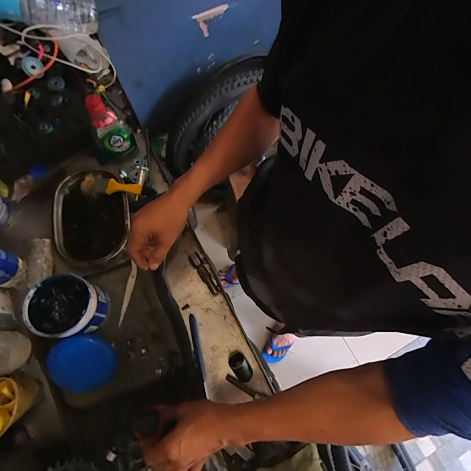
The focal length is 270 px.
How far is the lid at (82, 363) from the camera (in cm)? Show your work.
Edges: (45, 363), (117, 363)
True span ≈ 12.5 cm
Span in the image = 117 - 45 = 72 px
Depth = focal length · true span / span in the image = 270 · 12.5 / 72 = 46.9 cm
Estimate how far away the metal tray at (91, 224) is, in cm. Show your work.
Edges: (93, 169), (92, 267)
True span ≈ 21.1 cm
Span in the image = √((93 - 92)² + (267 - 169)²) = 98 px
Depth = focal length · true span / span in the image = 270 · 21.1 / 98 = 58.1 cm
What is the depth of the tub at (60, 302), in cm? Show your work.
Edges: (22, 306), (109, 306)
True span ≈ 15.1 cm
Span in the image = 109 - 22 = 87 px
Depth = focal length · true span / span in the image = 270 · 15.1 / 87 = 46.9 cm
